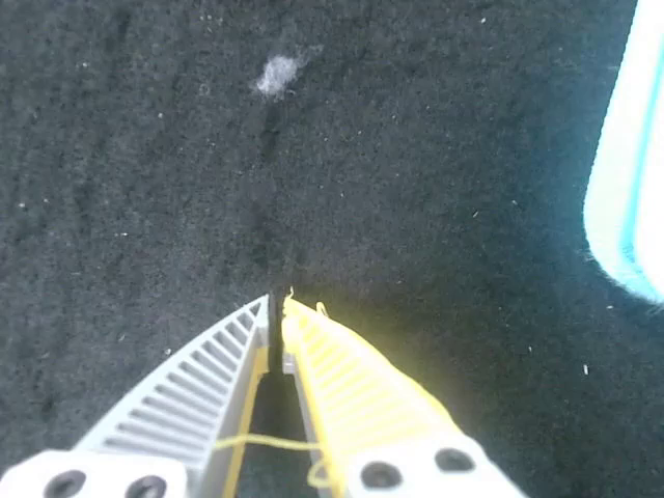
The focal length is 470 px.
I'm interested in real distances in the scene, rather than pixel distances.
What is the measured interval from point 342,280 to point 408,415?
0.185 ft

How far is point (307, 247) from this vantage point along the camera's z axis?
0.466 feet

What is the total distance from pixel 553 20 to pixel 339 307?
0.382 feet

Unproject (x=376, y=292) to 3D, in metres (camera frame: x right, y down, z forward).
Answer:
(0.016, 0.015, 0.139)

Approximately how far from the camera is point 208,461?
7.9 centimetres

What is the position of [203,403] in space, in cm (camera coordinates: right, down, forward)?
(-2.2, 3.1, 9.1)

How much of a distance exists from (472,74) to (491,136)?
21 mm

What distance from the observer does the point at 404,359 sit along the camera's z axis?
13.7cm

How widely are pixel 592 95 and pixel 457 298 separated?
80 mm

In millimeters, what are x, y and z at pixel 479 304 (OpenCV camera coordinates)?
(47, 18, 139)

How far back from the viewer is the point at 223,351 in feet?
0.351

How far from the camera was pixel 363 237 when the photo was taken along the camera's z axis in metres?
0.142

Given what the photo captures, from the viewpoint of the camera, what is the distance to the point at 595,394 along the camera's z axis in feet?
0.453

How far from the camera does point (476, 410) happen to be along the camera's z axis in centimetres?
13.6

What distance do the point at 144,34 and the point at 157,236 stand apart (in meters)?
0.066

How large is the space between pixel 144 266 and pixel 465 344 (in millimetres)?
98

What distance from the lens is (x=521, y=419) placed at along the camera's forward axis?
0.137 meters

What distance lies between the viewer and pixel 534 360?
0.138 meters
